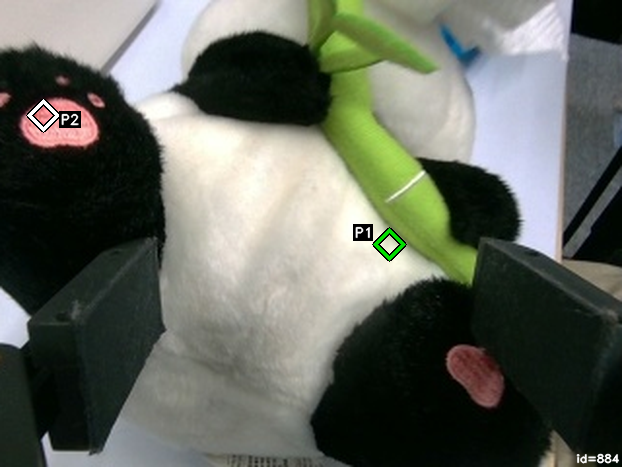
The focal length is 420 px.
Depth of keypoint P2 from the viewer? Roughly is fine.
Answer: 82 mm.
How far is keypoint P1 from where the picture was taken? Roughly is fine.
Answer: 121 mm.
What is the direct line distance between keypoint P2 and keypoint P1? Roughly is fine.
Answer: 90 mm.
